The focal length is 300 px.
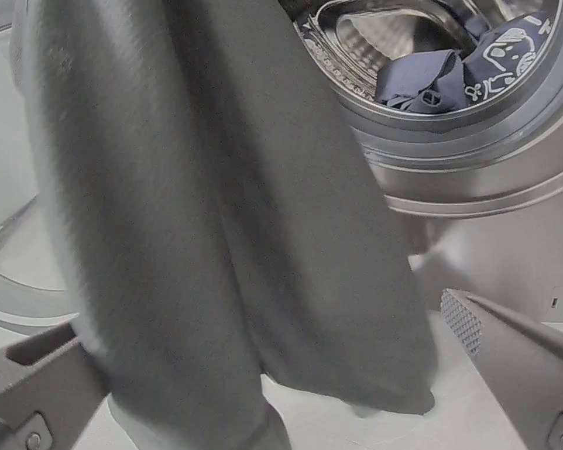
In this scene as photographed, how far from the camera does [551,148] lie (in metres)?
0.204

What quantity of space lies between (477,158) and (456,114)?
0.077 meters

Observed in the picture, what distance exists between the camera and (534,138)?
0.206 m

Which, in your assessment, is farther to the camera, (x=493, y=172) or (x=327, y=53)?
(x=327, y=53)

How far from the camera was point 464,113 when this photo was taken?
0.289 meters

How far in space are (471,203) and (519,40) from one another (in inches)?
9.35

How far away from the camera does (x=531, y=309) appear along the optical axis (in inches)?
14.04

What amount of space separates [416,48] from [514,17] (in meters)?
0.191

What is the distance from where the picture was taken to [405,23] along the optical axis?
442 mm

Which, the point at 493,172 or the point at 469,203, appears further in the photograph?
the point at 469,203

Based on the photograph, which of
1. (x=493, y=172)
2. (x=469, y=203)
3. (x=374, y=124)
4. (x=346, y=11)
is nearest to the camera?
(x=493, y=172)

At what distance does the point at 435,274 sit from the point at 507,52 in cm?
32.3

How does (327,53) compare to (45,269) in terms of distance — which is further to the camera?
(327,53)

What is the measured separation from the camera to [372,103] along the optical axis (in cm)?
35.7

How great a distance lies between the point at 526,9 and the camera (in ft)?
0.967

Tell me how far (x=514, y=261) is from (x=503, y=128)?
0.180 metres

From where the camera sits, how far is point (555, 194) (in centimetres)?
22.7

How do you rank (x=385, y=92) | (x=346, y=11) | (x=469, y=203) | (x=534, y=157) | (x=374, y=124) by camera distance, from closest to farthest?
(x=534, y=157)
(x=469, y=203)
(x=374, y=124)
(x=385, y=92)
(x=346, y=11)

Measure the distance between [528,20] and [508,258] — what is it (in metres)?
0.309

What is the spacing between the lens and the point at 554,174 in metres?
0.218

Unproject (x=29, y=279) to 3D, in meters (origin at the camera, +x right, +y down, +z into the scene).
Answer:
(-0.297, 0.083, 0.313)

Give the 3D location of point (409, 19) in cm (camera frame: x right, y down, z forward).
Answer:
(23.4, -35.9, 43.2)

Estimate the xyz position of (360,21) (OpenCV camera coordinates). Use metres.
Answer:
(0.154, -0.381, 0.481)
